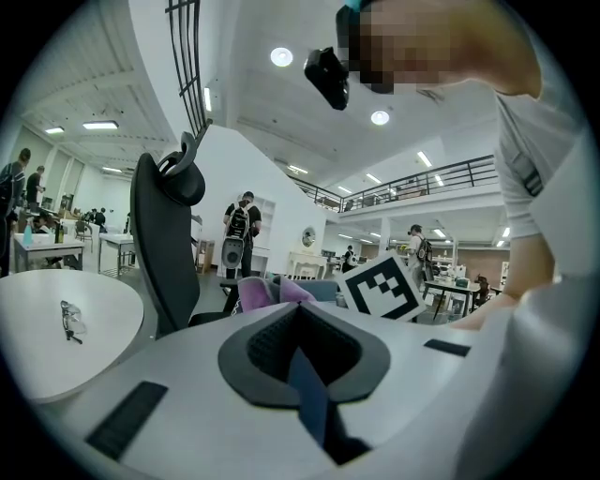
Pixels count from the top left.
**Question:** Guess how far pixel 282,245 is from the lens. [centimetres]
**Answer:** ~333.5 cm.

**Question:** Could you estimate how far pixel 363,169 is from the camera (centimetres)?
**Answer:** ~586.2 cm.

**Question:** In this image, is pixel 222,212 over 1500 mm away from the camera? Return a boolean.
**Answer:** True

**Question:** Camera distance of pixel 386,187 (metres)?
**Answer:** ~4.382 m.

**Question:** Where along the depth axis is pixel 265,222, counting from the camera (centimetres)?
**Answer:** ~310.1 cm.

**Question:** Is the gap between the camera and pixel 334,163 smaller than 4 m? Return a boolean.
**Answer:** False

